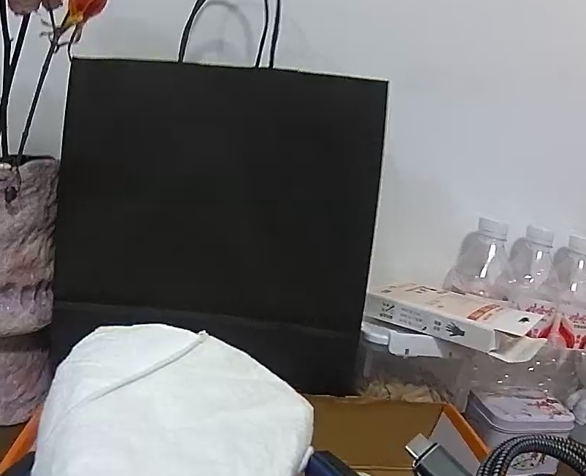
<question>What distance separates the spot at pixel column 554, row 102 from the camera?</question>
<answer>roughly 55.2 centimeters</answer>
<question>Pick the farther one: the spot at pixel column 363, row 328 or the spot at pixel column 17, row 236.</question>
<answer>the spot at pixel column 363, row 328</answer>
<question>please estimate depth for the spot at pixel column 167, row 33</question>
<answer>roughly 49.4 centimeters</answer>
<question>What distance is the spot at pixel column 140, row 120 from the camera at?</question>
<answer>roughly 40.4 centimeters</answer>
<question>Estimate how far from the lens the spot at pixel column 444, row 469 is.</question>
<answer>roughly 16.2 centimeters</answer>
